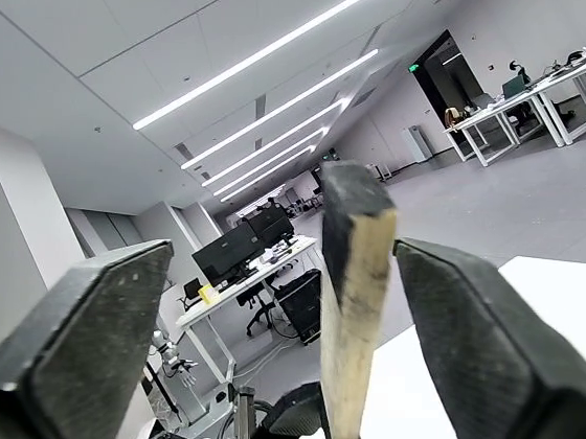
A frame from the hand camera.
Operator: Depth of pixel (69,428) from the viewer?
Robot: The camera is 58 mm from pixel (69,428).
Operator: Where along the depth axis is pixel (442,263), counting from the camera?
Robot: Maybe 74 mm.
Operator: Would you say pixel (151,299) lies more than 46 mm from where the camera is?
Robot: yep
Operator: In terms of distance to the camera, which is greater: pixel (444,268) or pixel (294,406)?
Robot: Pixel (294,406) is further away.
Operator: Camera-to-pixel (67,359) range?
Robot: The depth is 59 mm.
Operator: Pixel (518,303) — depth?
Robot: It's about 62 mm away.
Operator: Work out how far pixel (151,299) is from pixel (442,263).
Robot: Roughly 75 mm.
